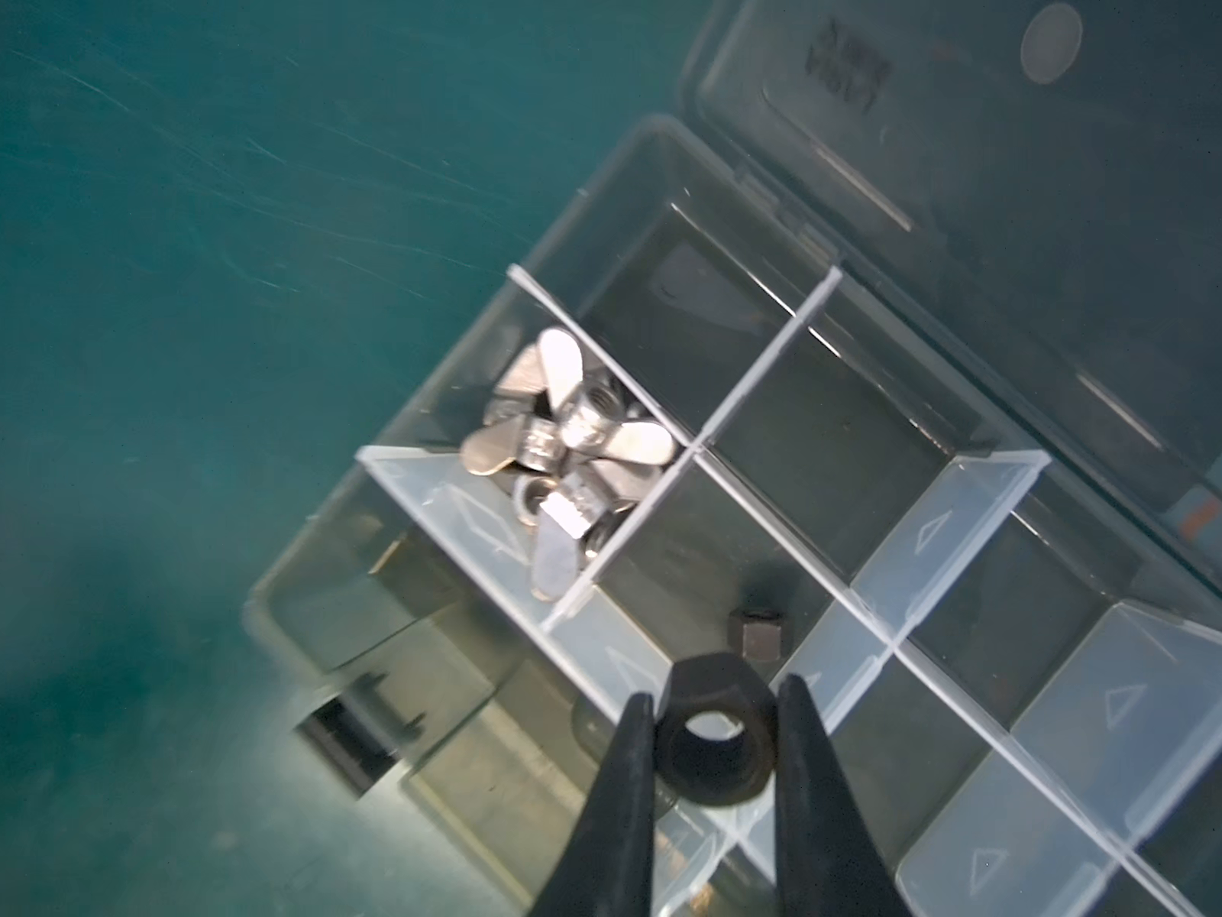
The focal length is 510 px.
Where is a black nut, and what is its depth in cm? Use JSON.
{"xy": [717, 772], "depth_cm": 8.5}
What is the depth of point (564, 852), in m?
0.068
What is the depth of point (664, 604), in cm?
19.3
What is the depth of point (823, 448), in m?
0.190
